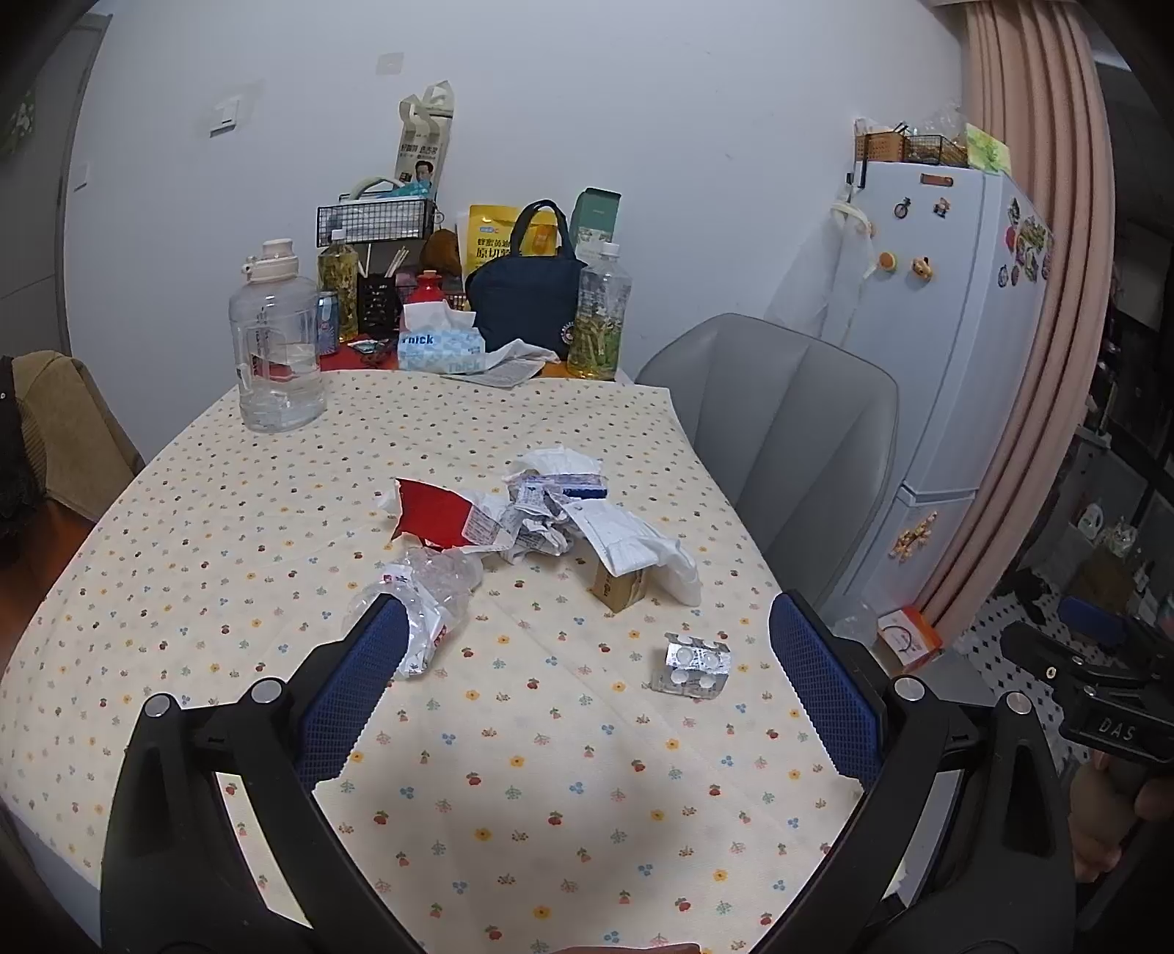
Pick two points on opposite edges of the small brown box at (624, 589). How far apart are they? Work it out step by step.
Real span: about 3.9 cm
Opposite edges: (592, 584), (645, 593)
Apparent span = sqrt((645 - 592)^2 + (593 - 584)^2) = 54 px
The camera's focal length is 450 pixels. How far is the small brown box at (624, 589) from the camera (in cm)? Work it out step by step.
Distance from the camera = focal length * real span / apparent span = 450 * 3.9 / 54 = 32.5 cm
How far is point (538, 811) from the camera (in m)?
0.18
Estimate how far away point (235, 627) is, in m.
0.23
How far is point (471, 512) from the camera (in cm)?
32.3
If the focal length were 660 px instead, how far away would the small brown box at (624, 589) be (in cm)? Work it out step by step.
Distance from the camera = focal length * real span / apparent span = 660 * 3.9 / 54 = 47.7 cm
